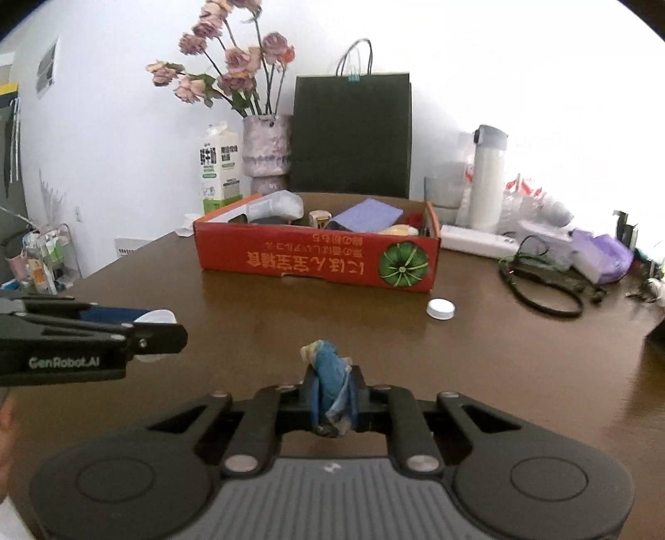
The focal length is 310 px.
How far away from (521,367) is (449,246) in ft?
0.974

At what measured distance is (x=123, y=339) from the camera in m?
0.115

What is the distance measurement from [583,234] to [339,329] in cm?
48.9

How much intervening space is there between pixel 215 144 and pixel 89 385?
0.562 m

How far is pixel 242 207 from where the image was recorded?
1.676ft

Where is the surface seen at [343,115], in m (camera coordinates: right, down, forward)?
(0.020, -0.372, 0.547)

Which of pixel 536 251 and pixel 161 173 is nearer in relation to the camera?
pixel 536 251

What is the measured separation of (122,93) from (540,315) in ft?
4.640

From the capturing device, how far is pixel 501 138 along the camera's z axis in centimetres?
43.4

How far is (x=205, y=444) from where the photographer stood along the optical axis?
0.213 ft

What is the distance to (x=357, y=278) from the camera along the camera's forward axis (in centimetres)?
37.1

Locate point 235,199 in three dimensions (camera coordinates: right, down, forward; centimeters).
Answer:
(-23.0, -23.8, 68.2)

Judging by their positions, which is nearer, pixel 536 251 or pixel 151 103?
pixel 536 251

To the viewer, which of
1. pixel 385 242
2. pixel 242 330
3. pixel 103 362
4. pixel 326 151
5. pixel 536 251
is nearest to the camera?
pixel 103 362

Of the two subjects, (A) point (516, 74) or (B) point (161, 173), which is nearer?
(A) point (516, 74)

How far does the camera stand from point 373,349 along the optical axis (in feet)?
0.895

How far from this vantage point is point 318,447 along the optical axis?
0.602 feet

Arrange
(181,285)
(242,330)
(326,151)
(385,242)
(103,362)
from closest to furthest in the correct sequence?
1. (103,362)
2. (242,330)
3. (385,242)
4. (181,285)
5. (326,151)

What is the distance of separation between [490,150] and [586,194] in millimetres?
326

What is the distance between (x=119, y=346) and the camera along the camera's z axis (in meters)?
0.110

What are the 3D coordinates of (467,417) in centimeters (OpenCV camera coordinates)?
(3.6, 3.2, 7.4)

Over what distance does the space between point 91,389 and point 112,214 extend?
4.051ft

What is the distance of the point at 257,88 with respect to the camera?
560 mm
